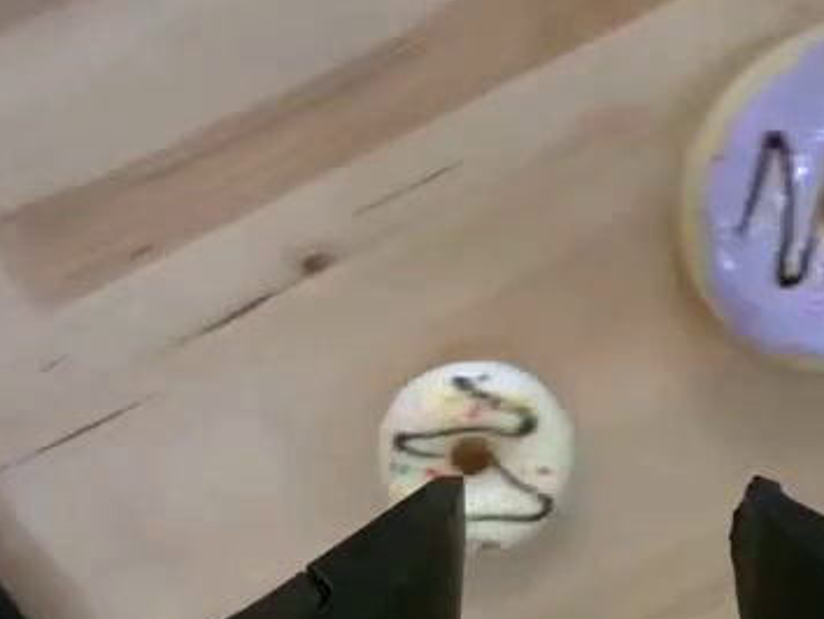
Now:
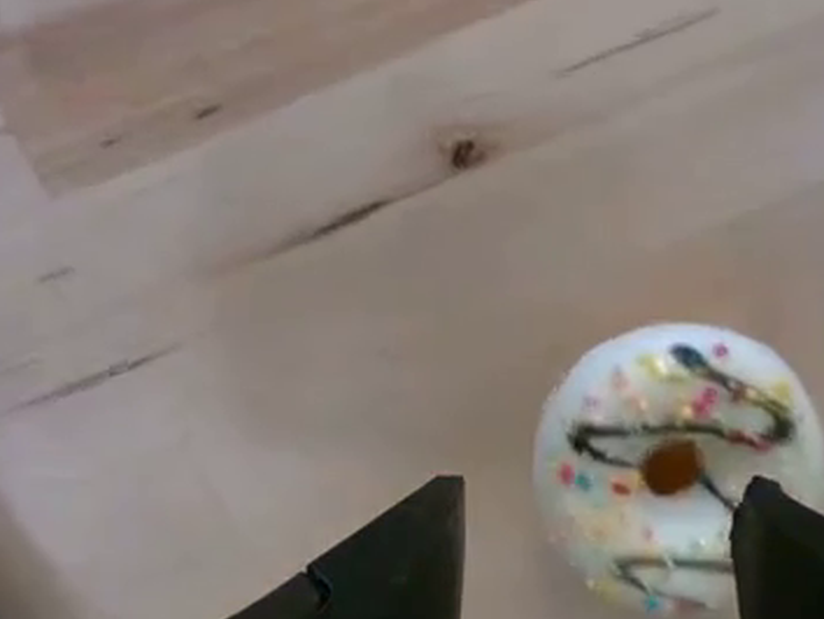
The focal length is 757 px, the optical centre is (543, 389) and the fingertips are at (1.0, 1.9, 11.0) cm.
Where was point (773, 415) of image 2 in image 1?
[521, 416]
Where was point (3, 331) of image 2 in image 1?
[15, 405]
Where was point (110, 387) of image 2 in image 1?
[93, 436]
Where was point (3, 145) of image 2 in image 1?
[5, 283]
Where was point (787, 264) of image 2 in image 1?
[533, 315]
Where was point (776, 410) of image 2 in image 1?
[522, 412]
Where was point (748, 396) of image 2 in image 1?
[502, 406]
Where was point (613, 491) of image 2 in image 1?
[425, 473]
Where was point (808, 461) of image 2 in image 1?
[553, 444]
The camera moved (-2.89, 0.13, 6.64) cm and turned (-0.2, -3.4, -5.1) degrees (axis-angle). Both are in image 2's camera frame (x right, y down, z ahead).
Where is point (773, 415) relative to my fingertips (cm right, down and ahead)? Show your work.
Same point in image 1: (521, 416)
Lens distortion: small
Without the rotation = (521, 416) rotated by (0.2, 3.4, 5.1) degrees = (564, 413)
Disparity in x = 564 - 773 = -209 px
Pixels from centre = 564 - 543 = 21 px
Depth = (focal length * move right - pixels from centre * move ahead) / disparity = (757 * (-2.89) - 21 * 6.64) / (-209) = (-2187.73 - 139.44) / (-209) = -2327.17 / (-209) = 11.1 cm
Right of the camera = (x - centre x) * depth / focal length = (773 - 543) * 11.1 / 757 = 3.4 cm
Down from the camera = (y - centre y) * depth / focal length = (415 - 389) * 11.1 / 757 = 0.4 cm
From the fingertips = (right, down, depth) - fingertips = (3.4, 0.4, 11.1) - (1.0, 1.9, 11.0) = (2.4, -1.5, 0.1) cm
Would closing now pinch that exact spot? maybe
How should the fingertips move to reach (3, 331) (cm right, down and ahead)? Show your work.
Same point in image 1: (15, 405)
Lens distortion: small
Without the rotation = (15, 405) rotated by (0.2, 3.4, 5.1) degrees = (80, 359)
Disparity in x = 80 - 3 = 77 px
Pixels from centre = 80 - 543 = -463 px
Depth = (focal length * move right - pixels from centre * move ahead) / disparity = (757 * (-2.89) - (-463) * 6.64) / 77 = (-2187.73 - (-3074.32)) / 77 = 886.59 / 77 = 11.5 cm
Right of the camera = (x - centre x) * depth / focal length = (3 - 543) * 11.5 / 757 = -8.2 cm
Down from the camera = (y - centre y) * depth / focal length = (331 - 389) * 11.5 / 757 = -0.9 cm
From the fingertips = (right, down, depth) - fingertips = (-8.2, -0.9, 11.5) - (1.0, 1.9, 11.0) = (-9.2, -2.8, 0.5) cm
Would closing now pinch that exact spot? no
